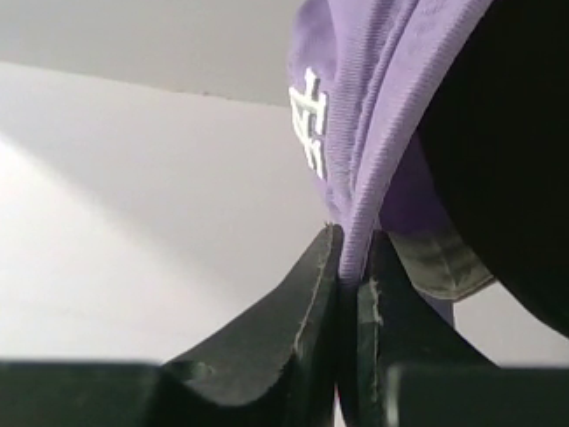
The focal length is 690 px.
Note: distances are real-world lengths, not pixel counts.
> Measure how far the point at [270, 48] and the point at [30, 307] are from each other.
389 millimeters
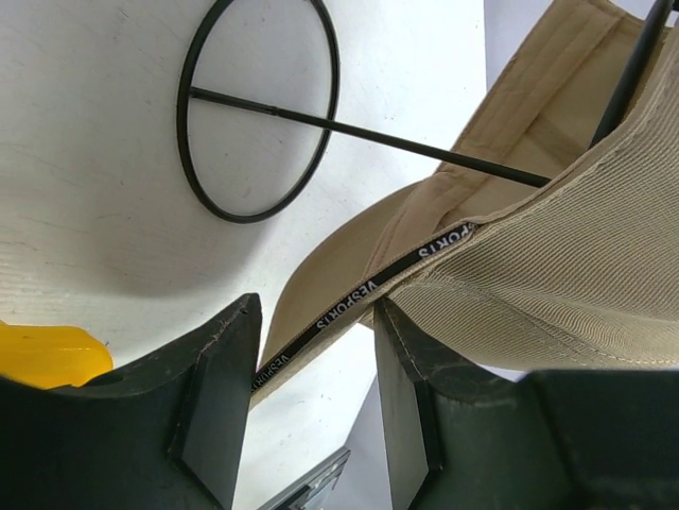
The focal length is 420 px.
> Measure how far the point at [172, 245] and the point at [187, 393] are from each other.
172 millimeters
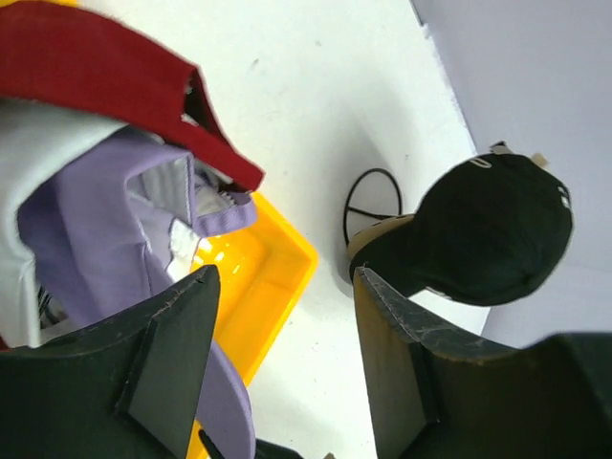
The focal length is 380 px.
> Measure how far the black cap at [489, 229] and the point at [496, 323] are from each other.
756 millimeters
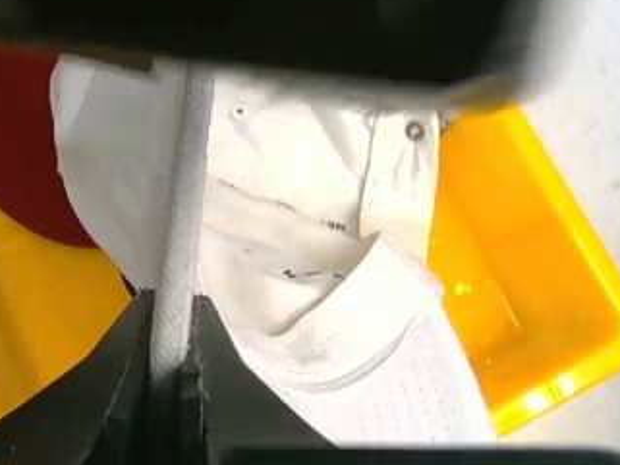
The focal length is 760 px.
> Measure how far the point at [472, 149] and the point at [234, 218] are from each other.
113 millimeters
